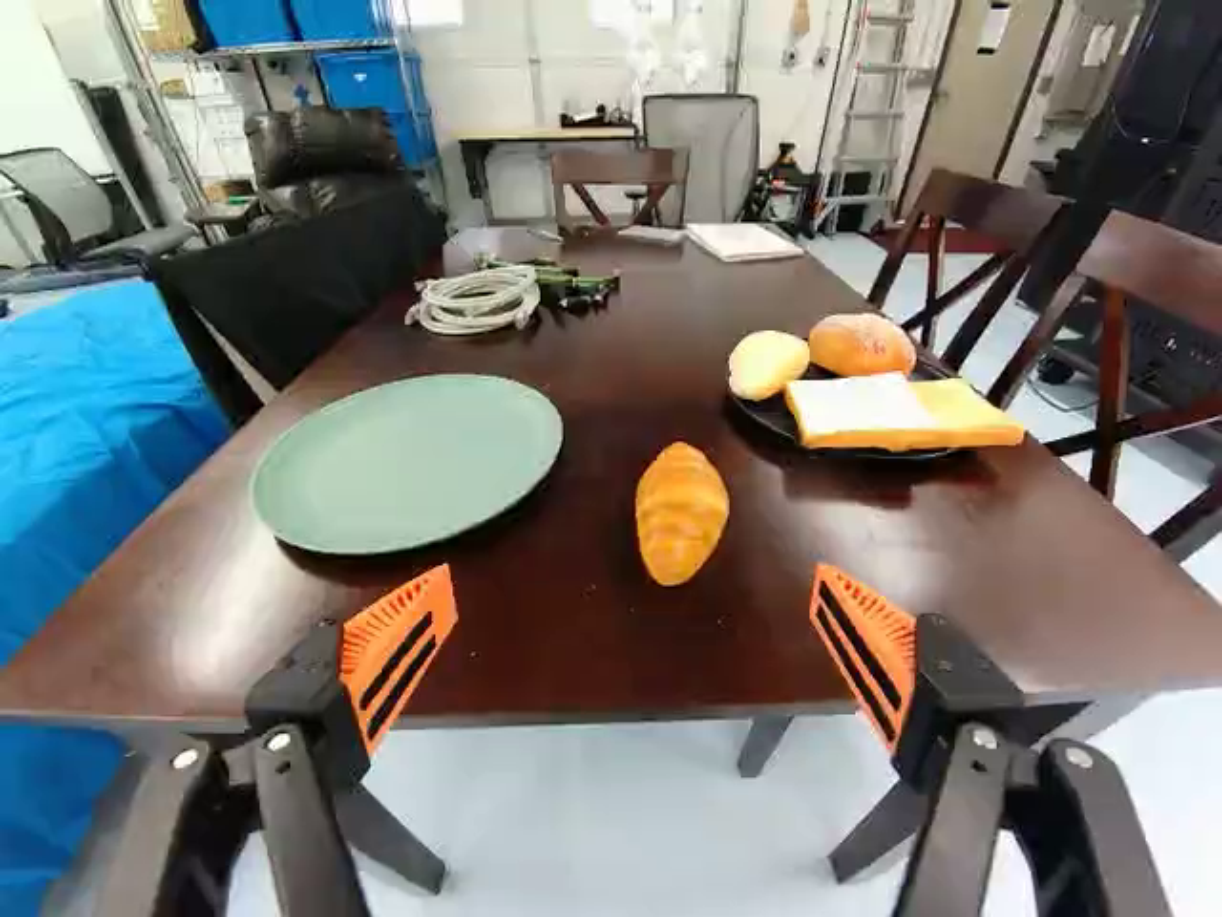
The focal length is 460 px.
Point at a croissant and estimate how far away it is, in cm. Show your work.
Location: (680, 491)
Edges: (636, 513), (728, 513)
Span in pixels = 728 - 636 = 92 px
Real span ~ 6.5 cm
Distance from the camera = focal length * real span / span in pixels = 460 * 6.5 / 92 = 32.5 cm
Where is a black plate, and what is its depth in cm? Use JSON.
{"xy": [770, 411], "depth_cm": 46.1}
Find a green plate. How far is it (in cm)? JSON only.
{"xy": [401, 467], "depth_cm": 40.0}
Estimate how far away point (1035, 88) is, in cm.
367.8
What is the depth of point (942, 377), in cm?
51.4
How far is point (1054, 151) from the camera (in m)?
4.040
